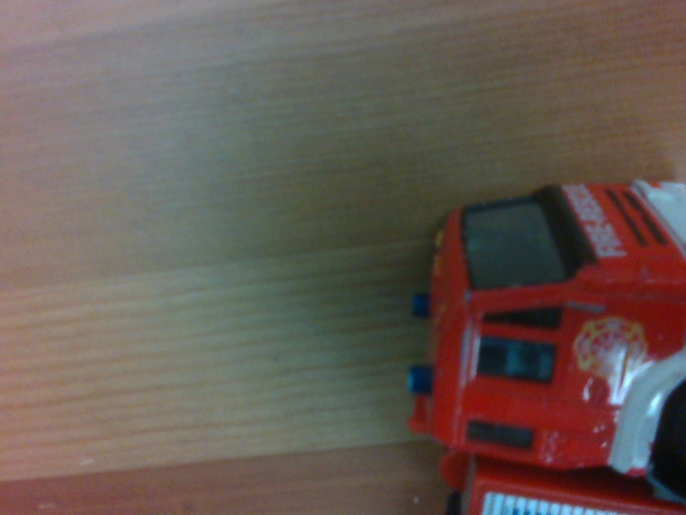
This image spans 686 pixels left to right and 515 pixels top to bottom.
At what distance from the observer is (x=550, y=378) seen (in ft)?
0.297

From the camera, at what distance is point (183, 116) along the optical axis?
4.50 inches

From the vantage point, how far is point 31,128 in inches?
4.61

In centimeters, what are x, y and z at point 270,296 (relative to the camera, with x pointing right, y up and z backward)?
(-1.3, -0.7, -12.6)

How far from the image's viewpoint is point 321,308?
0.413 feet

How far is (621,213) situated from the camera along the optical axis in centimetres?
10.0

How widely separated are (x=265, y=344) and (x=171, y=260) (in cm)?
2.2

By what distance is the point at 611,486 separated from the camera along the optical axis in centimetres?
9.9

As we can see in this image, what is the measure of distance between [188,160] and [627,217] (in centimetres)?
6.7

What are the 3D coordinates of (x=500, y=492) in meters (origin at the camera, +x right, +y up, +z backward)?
(0.021, -0.031, -0.097)

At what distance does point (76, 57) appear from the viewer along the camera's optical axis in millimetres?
113

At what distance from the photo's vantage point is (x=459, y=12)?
107 millimetres

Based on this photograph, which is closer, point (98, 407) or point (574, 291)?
point (574, 291)

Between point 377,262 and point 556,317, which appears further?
point 377,262

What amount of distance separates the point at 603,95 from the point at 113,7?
0.244 ft

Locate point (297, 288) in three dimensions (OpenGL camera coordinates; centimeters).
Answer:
(-0.8, -0.5, -12.5)

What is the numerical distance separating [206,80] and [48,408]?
2.69 inches

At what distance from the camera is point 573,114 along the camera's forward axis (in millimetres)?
112

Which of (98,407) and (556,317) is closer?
(556,317)

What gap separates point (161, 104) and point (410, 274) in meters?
0.049

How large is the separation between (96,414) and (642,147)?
4.12 inches
